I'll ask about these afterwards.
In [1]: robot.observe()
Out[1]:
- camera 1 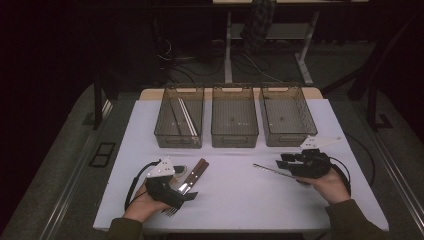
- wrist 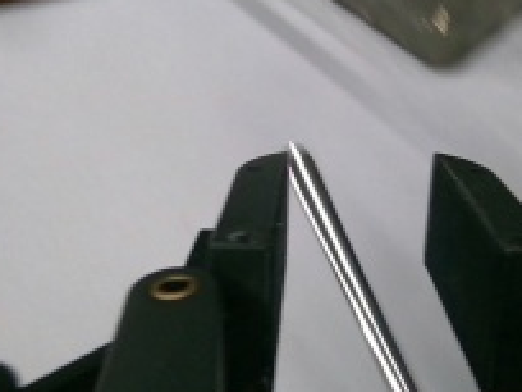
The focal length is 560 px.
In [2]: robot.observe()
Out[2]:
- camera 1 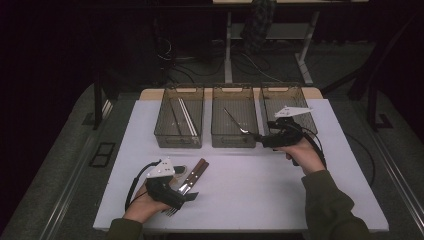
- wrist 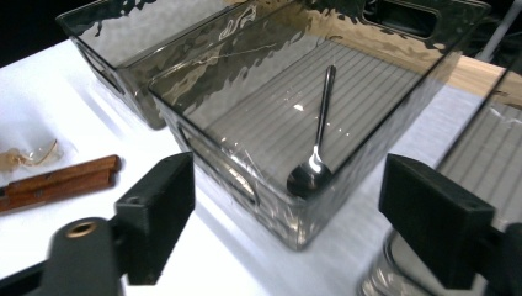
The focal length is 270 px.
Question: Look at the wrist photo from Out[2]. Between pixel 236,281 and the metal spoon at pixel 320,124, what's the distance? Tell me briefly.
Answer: Just about 6.2 inches.

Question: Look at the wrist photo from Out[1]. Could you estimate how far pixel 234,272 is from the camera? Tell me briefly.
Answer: I'd estimate 2.9 inches.

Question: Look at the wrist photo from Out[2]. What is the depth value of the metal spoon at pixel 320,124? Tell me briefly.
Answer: I'd say 10.2 inches.

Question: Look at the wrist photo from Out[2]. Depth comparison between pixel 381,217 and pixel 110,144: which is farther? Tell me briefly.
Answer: Pixel 110,144 is deeper.

